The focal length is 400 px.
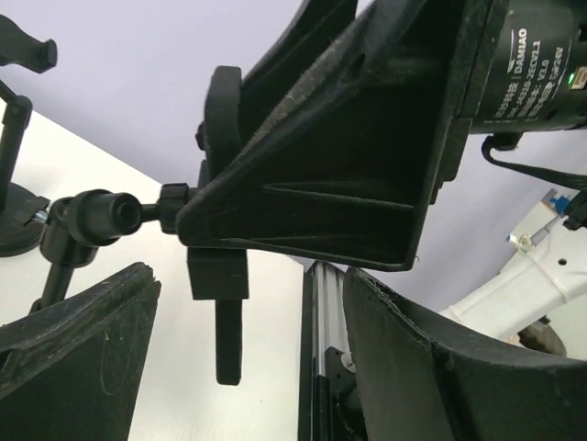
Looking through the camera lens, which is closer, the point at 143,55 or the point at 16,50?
the point at 16,50

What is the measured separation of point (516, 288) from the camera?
1.331 ft

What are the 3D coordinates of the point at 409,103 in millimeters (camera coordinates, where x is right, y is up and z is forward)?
(32, 33, 115)

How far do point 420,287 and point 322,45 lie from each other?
67.9 centimetres

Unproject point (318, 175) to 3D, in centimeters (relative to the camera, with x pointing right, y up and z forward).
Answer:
(0.8, 1.4, 12.8)

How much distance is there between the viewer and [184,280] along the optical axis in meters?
0.515

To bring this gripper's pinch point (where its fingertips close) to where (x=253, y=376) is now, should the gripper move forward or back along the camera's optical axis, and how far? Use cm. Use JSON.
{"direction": "forward", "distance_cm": 31.8}

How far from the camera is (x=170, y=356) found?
417 millimetres

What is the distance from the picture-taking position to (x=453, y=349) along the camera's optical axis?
7.2 centimetres

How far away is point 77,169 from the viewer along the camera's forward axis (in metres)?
0.548

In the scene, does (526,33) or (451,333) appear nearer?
(451,333)

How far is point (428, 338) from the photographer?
0.080 m

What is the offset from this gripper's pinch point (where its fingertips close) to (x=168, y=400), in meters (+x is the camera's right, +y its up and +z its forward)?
(-0.106, -0.158, 0.230)

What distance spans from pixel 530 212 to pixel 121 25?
0.724 meters

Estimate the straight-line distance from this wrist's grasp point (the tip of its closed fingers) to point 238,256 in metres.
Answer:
0.007

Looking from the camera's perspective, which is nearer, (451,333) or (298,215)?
(451,333)

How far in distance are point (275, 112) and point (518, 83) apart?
0.083 meters

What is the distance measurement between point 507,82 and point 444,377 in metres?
0.113

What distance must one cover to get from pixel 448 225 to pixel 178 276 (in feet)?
1.559

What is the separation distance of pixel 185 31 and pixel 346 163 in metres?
0.549

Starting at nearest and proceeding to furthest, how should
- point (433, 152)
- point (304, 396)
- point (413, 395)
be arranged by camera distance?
point (413, 395), point (433, 152), point (304, 396)

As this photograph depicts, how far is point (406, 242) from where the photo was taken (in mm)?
132

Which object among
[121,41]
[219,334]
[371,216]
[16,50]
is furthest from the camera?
[121,41]

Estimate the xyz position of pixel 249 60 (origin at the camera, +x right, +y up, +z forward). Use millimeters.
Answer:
(-66, 240, 594)

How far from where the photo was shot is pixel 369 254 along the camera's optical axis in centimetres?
13.8

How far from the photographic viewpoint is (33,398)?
6.6 centimetres

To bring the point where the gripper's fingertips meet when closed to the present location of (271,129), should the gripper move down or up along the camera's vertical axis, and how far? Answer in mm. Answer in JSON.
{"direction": "up", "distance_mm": 46}
